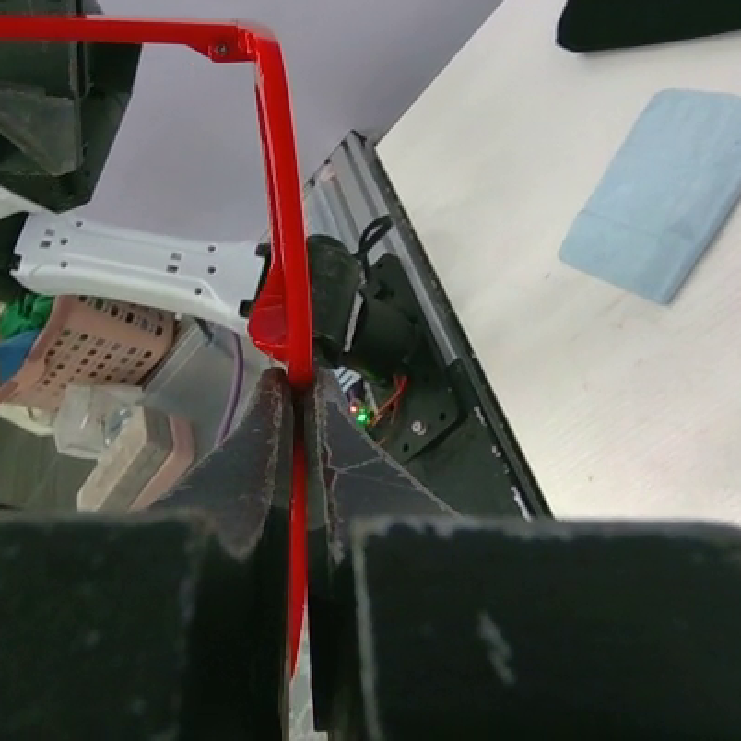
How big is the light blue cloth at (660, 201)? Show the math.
Real size ≈ 13.7 cm
Endpoints: (608, 280), (731, 96)
Size in the image = √((731 - 608)² + (280 - 96)²) = 221 px
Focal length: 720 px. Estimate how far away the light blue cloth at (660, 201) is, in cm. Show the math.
Depth = focal length · real size / size in the image = 720 · 13.7 / 221 = 44.6 cm
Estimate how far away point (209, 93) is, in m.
0.754
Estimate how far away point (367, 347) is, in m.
0.552
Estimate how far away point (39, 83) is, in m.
0.198
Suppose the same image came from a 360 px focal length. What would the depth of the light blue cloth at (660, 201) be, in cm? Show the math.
Depth = focal length · real size / size in the image = 360 · 13.7 / 221 = 22.3 cm
